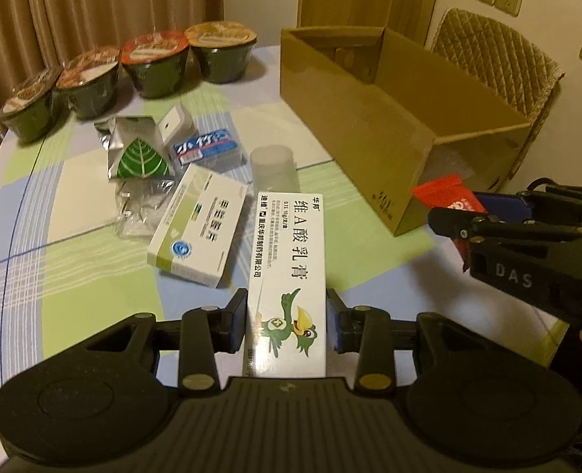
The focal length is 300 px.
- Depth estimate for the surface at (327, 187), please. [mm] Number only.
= 368
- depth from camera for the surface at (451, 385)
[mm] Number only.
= 55
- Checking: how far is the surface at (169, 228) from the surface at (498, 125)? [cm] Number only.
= 43.1
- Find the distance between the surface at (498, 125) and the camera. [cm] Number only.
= 32.7
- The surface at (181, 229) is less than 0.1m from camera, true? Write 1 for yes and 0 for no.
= 0
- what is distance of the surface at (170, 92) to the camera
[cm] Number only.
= 48.9
